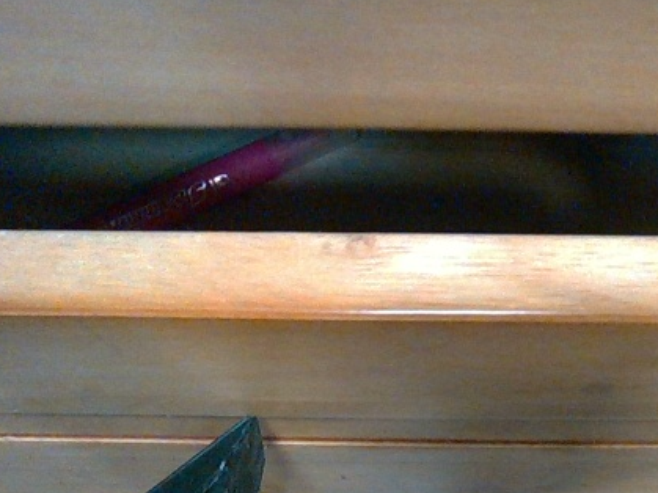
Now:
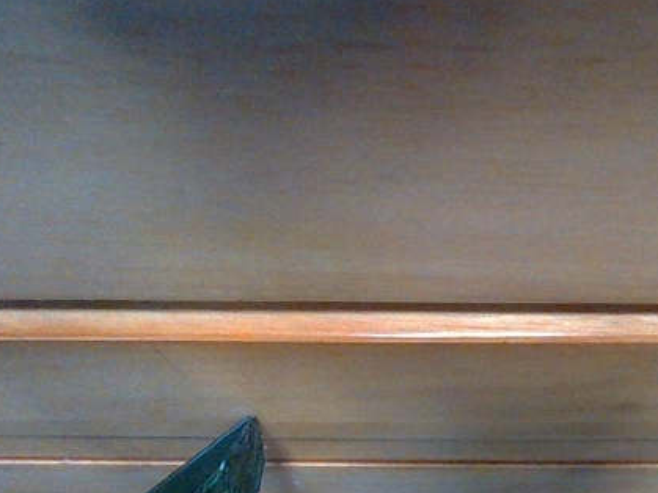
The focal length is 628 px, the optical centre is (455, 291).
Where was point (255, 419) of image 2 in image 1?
on the gripper
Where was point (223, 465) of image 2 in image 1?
on the gripper
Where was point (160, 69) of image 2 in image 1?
out of view
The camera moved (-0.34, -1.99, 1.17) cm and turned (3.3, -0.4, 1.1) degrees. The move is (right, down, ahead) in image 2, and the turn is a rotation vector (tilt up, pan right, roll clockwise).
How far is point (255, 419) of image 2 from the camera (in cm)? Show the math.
Same point in image 1: it moves with the camera, so can't triangulate
Depth by eye ≈ 9.4 cm
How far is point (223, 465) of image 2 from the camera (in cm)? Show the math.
Same point in image 1: it moves with the camera, so can't triangulate
Depth by eye ≈ 8.4 cm
